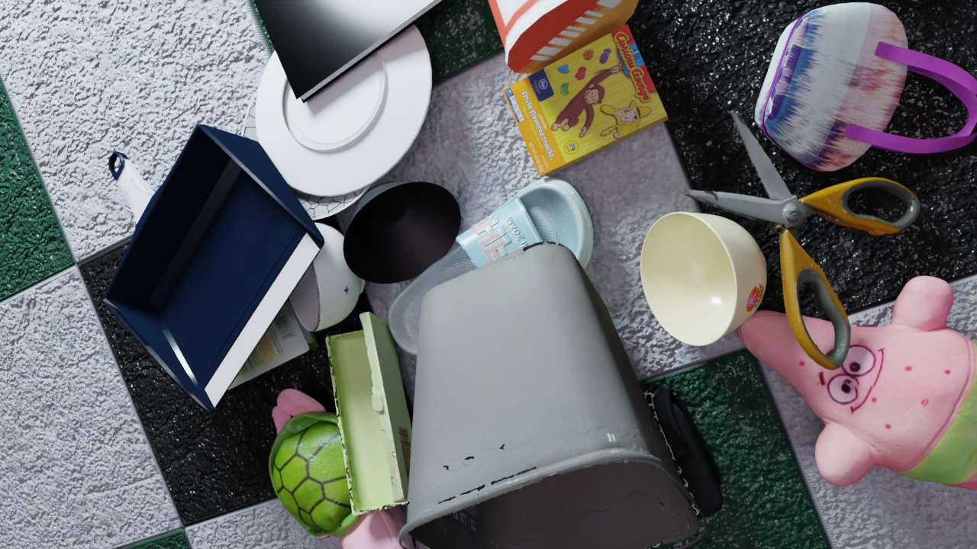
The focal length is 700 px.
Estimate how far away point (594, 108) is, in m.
0.64
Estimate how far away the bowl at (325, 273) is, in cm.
72.7
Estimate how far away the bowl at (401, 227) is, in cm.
70.3
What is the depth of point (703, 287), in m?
0.58
